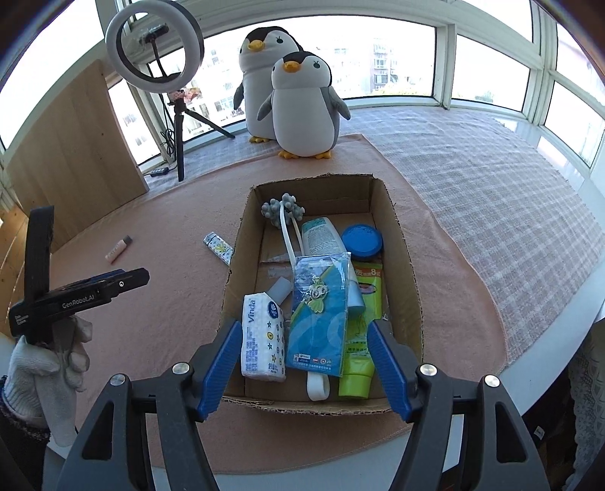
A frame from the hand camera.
Q: What's the distance from my viewpoint to pixel (413, 109)? Roughly is fine.
A: Approx. 551 mm
Q: What's the distance from my viewpoint to pixel (320, 144)? Roughly is fine.
A: Approx. 389 mm
Q: What's the distance from my viewpoint to pixel (154, 295)? Roughly is fine.
A: Approx. 299 mm
Q: What's the distance from my viewpoint to pixel (478, 315)? Roughly is fine.
A: Approx. 216 mm
Q: What's the distance from my viewpoint to pixel (229, 127)? Roughly is fine.
A: Approx. 553 mm
Q: What's the distance from my viewpoint to pixel (376, 224)? Roughly is fine.
A: Approx. 294 mm
